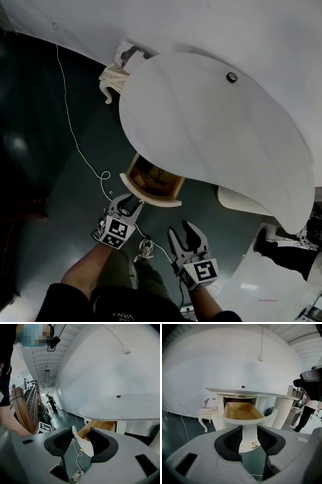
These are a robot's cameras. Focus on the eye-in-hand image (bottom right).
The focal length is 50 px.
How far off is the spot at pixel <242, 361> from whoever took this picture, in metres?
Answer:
0.619
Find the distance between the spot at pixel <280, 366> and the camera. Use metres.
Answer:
0.681
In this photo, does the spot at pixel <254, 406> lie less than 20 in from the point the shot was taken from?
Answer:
Yes.
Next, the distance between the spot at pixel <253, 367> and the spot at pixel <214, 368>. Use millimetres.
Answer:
645
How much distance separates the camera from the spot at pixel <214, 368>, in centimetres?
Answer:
60.4
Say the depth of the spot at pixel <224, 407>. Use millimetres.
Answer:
374
